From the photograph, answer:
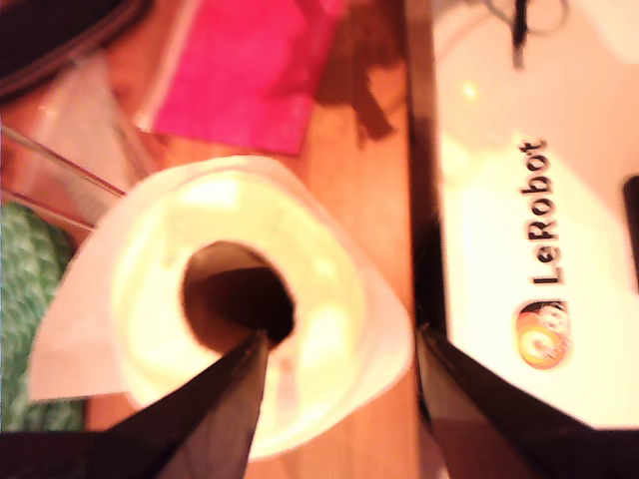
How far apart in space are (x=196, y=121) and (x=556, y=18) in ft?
1.10

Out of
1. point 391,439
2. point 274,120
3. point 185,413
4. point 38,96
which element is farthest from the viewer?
point 38,96

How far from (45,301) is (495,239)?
1.209 feet

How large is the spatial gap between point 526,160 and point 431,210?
0.268ft

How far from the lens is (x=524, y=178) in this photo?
1.164 ft

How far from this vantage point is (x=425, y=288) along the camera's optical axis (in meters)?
0.37

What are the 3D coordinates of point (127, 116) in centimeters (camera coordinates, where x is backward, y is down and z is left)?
(-46.4, -13.2, 20.4)

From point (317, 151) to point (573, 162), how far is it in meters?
0.21

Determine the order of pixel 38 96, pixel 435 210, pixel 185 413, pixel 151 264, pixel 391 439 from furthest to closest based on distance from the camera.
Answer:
pixel 38 96
pixel 435 210
pixel 391 439
pixel 151 264
pixel 185 413

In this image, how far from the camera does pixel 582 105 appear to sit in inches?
14.17

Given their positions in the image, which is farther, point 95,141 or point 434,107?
point 95,141

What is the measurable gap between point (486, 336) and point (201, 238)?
240 millimetres

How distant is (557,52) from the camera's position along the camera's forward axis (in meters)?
0.38

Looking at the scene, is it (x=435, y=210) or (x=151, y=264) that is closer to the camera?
(x=151, y=264)

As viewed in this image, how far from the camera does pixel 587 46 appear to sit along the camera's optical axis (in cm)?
37.1

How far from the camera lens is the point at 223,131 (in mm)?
433

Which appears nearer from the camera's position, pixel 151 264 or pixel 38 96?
pixel 151 264

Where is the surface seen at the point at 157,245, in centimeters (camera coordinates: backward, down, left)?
(-16.9, 0.0, 6.3)

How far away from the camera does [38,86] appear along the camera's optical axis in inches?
19.76

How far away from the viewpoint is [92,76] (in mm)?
488

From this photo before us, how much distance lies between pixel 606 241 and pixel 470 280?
0.10 meters

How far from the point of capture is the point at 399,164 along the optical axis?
0.39 m

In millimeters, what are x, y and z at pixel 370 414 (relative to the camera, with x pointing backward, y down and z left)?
(-339, 127, -33)
